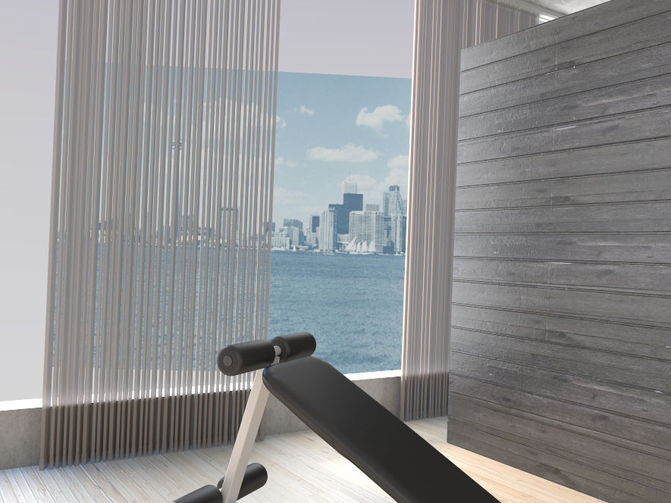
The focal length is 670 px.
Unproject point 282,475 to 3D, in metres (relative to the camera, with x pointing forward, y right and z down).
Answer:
(3.02, -0.24, 1.01)

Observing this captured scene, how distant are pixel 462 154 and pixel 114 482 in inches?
92.4

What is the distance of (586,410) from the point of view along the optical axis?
2936 mm

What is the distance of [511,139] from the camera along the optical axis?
3.34 meters

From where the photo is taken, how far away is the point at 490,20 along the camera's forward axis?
4451 millimetres

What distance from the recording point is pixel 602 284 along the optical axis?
289cm

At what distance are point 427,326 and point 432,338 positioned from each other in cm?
9

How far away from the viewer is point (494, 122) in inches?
136

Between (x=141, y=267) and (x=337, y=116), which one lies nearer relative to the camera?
(x=141, y=267)

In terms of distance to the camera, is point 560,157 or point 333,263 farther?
point 333,263

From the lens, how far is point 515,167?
331 cm

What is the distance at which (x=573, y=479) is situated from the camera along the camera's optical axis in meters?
2.98

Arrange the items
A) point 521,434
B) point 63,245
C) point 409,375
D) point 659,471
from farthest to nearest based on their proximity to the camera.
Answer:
point 409,375 → point 521,434 → point 63,245 → point 659,471

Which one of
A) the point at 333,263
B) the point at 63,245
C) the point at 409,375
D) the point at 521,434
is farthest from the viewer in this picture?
the point at 333,263

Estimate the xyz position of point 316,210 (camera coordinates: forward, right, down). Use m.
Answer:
(32.83, -0.93, -1.98)

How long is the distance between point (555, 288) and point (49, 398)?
235cm

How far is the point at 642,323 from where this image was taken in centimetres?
273

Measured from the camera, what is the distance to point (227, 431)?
11.3ft

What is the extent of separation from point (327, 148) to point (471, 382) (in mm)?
29916

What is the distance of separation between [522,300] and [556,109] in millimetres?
915

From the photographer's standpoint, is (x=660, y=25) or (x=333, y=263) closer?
(x=660, y=25)

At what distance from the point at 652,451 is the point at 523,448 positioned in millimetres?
668

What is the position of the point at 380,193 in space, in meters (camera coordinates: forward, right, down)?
(32.99, 2.20, -2.85)
